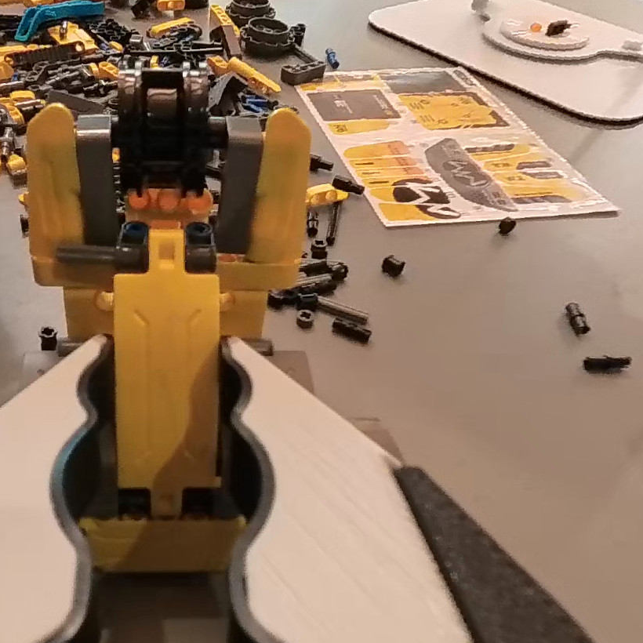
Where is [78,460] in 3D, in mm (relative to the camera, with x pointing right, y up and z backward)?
(-39, -22, -95)

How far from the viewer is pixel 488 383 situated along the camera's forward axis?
10.50 inches

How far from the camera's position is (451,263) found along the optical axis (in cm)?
32.5

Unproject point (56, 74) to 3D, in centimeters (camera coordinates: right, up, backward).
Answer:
(-17.7, 16.3, -41.5)

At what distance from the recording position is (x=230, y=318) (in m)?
0.182

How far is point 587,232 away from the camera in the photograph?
0.365 metres

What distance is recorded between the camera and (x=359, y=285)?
30.3cm

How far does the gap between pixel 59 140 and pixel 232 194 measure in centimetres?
4.4

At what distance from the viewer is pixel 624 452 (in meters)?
0.251

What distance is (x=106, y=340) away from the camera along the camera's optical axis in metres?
0.132

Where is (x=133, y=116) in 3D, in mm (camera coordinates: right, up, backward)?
(-45, 48, -150)

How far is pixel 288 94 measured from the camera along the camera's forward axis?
1.469 feet

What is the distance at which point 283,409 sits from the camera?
109 mm
